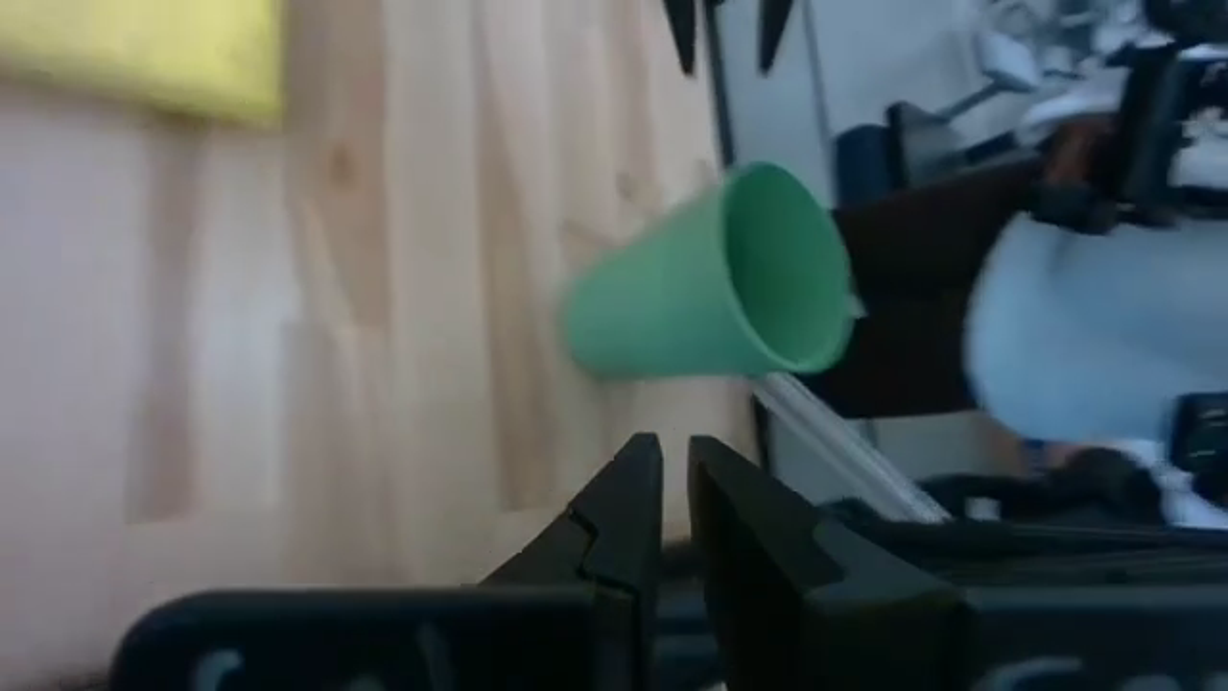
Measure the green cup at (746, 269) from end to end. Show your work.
Actual span: about 11.8 cm
Opposite edges: (591, 269), (849, 269)
Span in the image = 849 - 591 = 258 px
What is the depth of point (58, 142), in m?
0.204
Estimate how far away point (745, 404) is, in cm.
40.9
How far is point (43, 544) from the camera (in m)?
0.188
